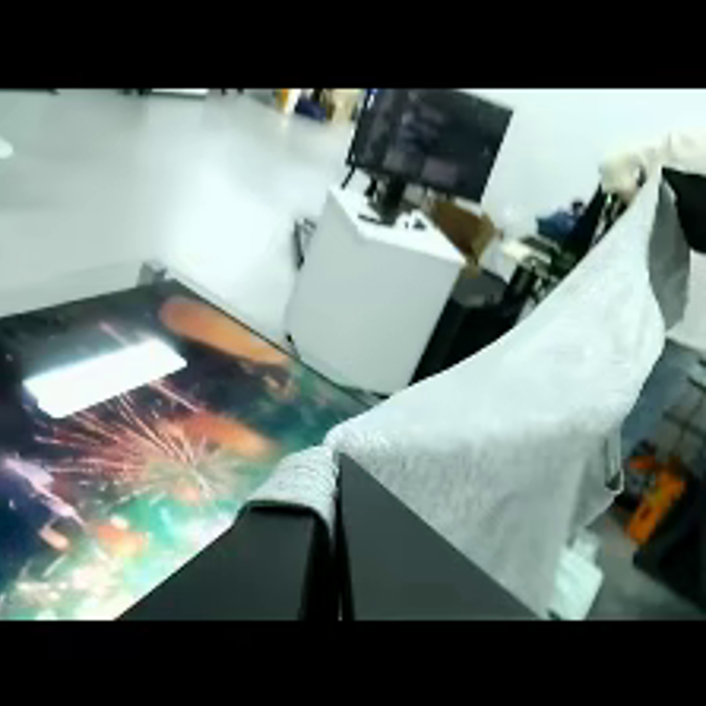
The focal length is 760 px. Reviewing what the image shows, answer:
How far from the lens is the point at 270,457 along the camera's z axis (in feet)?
3.905

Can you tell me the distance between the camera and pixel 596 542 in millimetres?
1284

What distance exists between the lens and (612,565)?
4.124 ft

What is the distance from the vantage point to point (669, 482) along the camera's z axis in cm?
275.8

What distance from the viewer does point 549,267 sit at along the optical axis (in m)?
2.627

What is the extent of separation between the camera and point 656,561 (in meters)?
1.864

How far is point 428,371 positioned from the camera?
2.947 m

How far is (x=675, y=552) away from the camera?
180.8 cm
